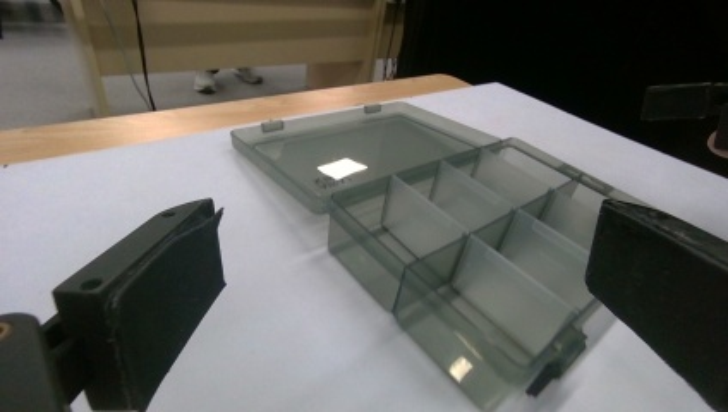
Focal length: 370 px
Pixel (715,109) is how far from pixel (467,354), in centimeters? I get 24.0 cm.
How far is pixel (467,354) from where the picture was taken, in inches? Roughly 6.3 in.
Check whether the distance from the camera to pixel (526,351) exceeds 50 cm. No.
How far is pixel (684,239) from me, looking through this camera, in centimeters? 7.0 cm.
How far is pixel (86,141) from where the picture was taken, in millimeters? 330 mm from the camera.
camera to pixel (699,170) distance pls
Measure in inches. Around 16.7 in.
